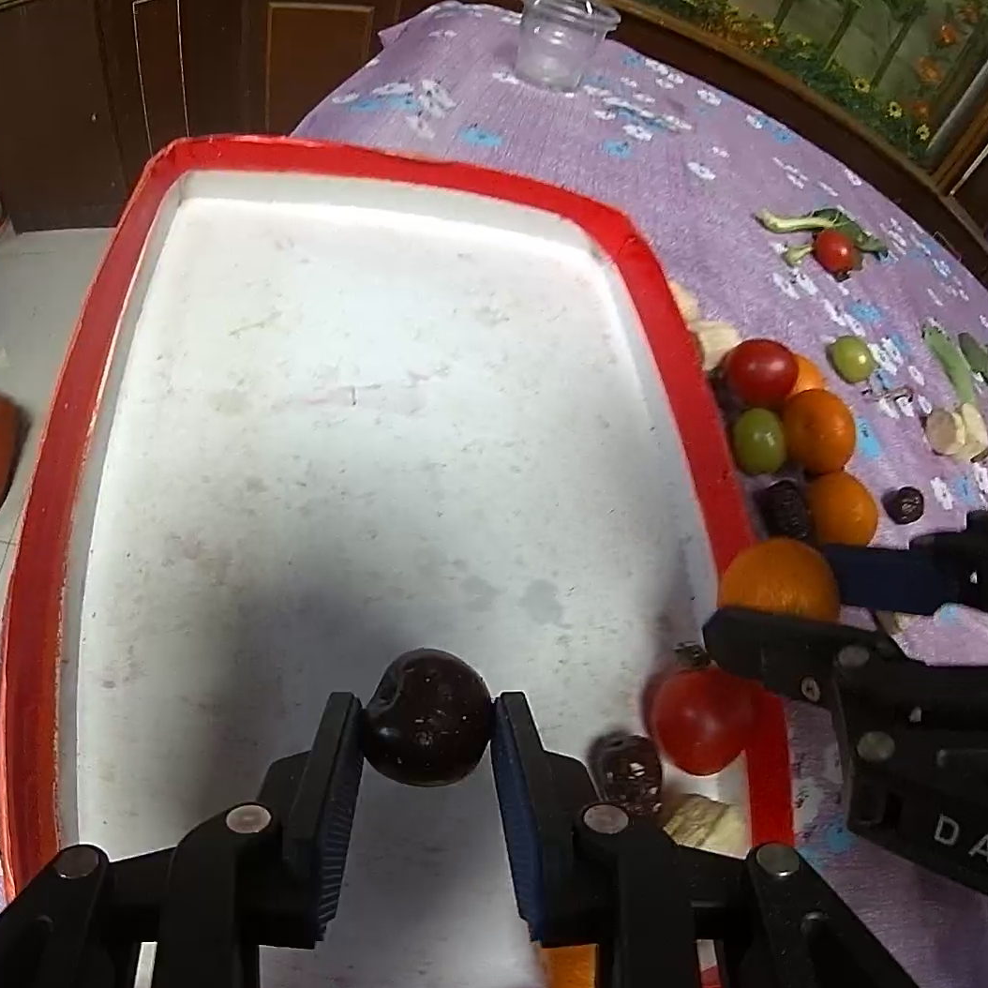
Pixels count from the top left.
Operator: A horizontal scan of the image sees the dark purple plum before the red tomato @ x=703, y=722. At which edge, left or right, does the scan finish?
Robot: right
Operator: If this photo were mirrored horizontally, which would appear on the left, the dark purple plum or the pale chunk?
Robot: the pale chunk
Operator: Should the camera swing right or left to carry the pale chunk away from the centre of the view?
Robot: left
